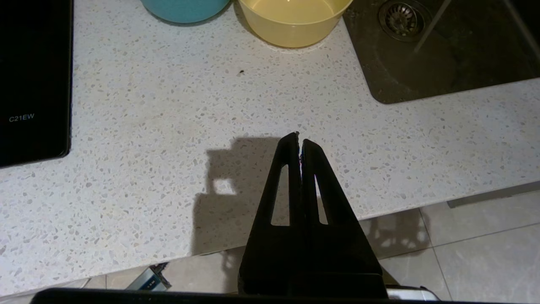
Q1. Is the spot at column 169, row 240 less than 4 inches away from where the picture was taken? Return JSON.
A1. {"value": false}

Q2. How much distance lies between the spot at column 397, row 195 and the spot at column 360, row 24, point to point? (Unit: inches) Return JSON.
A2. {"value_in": 7.5}

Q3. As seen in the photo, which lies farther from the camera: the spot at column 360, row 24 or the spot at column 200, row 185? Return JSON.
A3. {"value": "spot at column 360, row 24"}

